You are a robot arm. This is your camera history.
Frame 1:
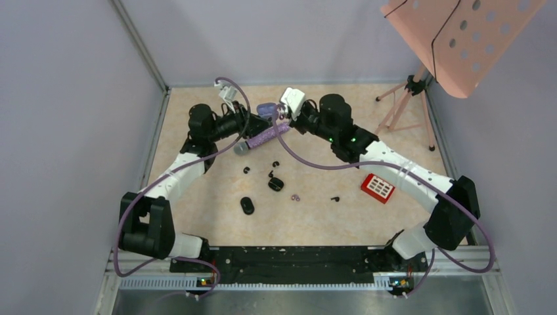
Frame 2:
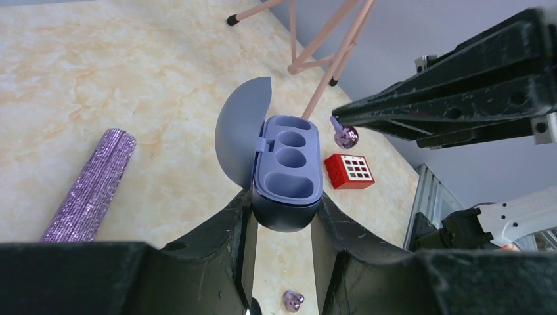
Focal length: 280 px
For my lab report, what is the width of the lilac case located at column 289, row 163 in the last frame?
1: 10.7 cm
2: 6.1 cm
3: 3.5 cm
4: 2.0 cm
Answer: 2
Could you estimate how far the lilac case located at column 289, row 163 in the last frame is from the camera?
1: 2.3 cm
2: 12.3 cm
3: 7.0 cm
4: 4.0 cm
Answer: 2
